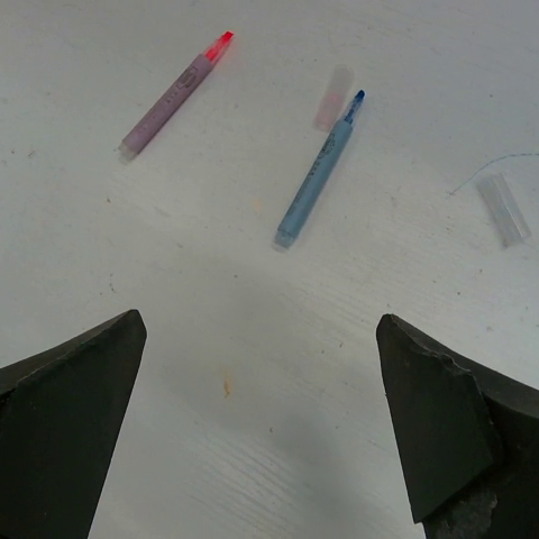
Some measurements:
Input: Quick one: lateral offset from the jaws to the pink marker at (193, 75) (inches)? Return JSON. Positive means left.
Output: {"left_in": 1.9}
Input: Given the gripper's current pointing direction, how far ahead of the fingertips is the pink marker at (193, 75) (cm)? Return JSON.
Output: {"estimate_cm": 19.2}
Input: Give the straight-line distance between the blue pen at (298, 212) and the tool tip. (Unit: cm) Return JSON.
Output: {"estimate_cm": 11.3}
